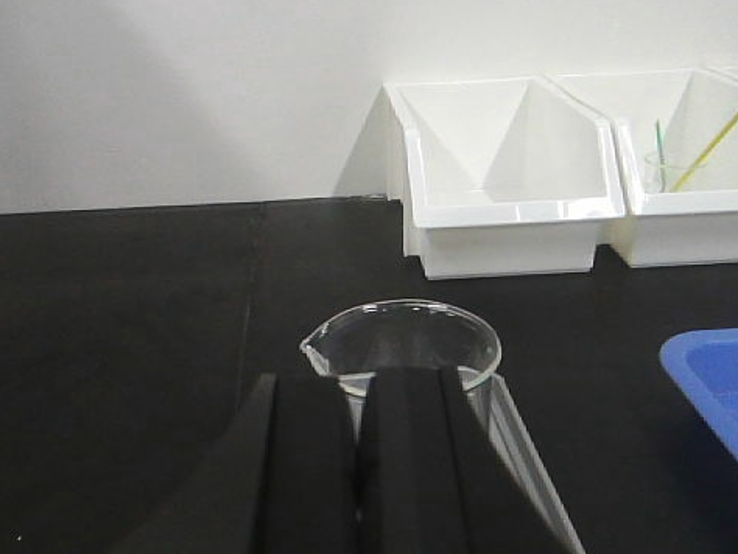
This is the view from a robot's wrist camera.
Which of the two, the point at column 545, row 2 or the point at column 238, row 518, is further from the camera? The point at column 545, row 2.
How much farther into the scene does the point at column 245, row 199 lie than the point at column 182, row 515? Approximately 696 mm.
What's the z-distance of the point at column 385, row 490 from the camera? Approximately 86 mm.
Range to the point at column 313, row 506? Approximately 87 mm.
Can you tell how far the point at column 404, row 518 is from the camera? Approximately 82 mm.
